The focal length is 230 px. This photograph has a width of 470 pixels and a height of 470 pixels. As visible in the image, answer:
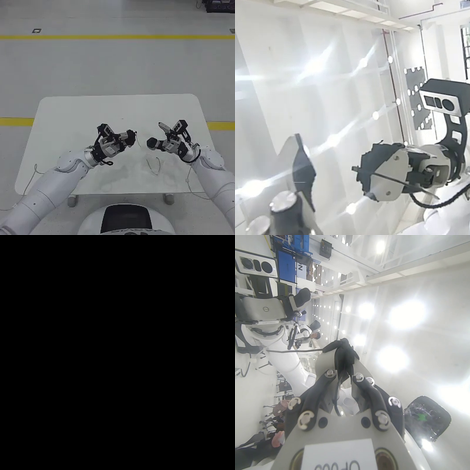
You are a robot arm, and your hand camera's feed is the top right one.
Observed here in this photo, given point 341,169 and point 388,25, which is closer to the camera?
point 341,169

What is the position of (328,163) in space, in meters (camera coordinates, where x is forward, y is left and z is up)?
(5.839, 0.473, -1.099)

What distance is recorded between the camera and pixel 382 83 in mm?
7706

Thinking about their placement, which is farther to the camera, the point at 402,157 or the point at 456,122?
the point at 456,122

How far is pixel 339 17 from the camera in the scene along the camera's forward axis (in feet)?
22.20

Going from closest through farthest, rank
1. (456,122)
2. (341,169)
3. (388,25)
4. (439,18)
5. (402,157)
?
(402,157) → (456,122) → (341,169) → (439,18) → (388,25)

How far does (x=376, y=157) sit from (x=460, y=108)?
0.12 m

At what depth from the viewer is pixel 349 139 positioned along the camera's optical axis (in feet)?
21.04

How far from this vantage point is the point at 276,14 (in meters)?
5.66

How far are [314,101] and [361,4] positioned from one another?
11.178 feet

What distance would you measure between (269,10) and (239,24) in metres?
0.81

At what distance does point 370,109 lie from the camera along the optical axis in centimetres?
712.8

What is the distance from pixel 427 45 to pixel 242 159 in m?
6.02

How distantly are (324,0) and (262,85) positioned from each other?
2.45 m

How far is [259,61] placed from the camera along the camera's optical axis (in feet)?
17.10

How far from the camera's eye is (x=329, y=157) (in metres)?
5.87

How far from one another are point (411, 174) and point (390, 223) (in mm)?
7343

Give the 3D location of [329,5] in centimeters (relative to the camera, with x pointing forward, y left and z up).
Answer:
(600.3, 47.2, 274.3)

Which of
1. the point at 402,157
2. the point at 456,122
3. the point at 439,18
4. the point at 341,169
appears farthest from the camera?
the point at 439,18

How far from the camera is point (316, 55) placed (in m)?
6.20

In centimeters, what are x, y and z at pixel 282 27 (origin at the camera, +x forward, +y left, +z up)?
(571.2, 143.0, 198.9)

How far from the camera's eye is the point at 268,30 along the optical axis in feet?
17.90
